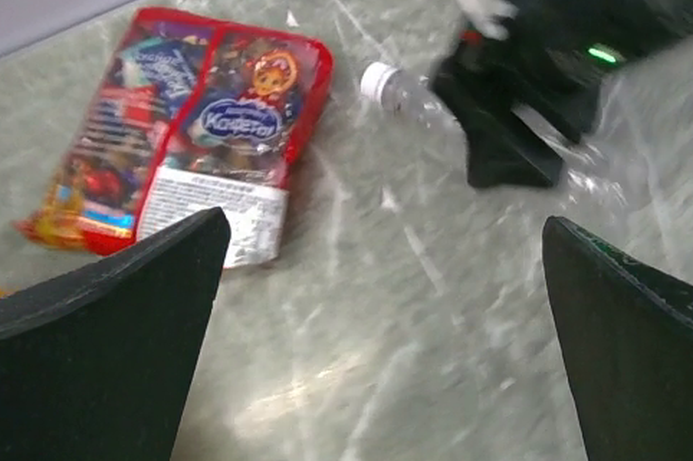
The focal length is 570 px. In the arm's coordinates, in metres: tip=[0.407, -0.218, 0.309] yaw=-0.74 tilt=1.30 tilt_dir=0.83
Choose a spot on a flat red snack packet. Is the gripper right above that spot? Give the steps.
Flat red snack packet: pixel (184, 145)
Where the gripper would land: (407, 340)
Gap right in the image: about -0.163 m
Gap up in the image: about 0.130 m
Image right, in the arm's axes = (cos(yaw), sin(yaw)) = (cos(-0.74), sin(-0.74)) = (0.738, -0.674)
Image up, in the arm's axes = (-sin(yaw), cos(yaw)) = (0.674, 0.738)
Move = gap right * image right + gap up * image up = -0.163 * (0.738, -0.674) + 0.130 * (0.674, 0.738) = (-0.033, 0.206) m
Target = tip + move = (0.407, -0.218) + (-0.033, 0.206) = (0.374, -0.012) m
Length of the move = sqrt((-0.033)^2 + 0.206^2) = 0.209 m
Lined up (within 0.02 m)? 0.209 >= 0.02, so no
